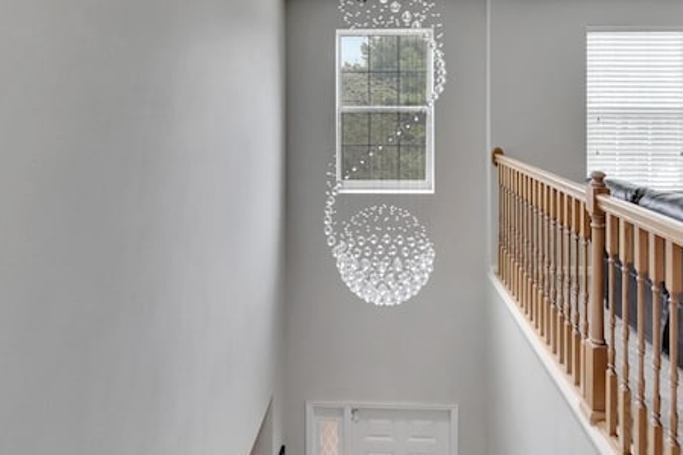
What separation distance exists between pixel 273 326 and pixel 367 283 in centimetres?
108

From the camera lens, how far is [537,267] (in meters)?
3.62

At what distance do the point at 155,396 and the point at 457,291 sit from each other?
11.5 feet

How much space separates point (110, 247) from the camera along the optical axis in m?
2.09

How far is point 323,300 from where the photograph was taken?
571 centimetres

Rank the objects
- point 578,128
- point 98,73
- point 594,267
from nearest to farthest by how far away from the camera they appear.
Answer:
point 98,73, point 594,267, point 578,128

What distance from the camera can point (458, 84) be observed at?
216 inches

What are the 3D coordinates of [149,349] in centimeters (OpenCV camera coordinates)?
(-71, 45, 246)

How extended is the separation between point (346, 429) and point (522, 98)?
10.6 ft

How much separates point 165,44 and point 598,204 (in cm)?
180

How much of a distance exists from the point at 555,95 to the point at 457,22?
1020 mm

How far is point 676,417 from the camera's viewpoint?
1810 millimetres

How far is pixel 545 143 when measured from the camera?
5229 mm

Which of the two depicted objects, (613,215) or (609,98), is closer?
(613,215)

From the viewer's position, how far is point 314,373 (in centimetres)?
576

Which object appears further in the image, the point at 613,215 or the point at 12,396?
the point at 613,215

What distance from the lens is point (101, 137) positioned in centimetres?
202

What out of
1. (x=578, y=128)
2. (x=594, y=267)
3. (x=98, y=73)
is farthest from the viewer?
(x=578, y=128)

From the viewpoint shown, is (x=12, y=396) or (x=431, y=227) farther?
(x=431, y=227)

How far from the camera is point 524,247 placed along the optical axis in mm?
4090

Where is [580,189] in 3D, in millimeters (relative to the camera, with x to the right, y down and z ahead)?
(1014, -161, 2725)

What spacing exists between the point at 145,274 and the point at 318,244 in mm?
3310

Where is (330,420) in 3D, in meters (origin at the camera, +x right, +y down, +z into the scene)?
(-0.09, 1.74, 5.89)
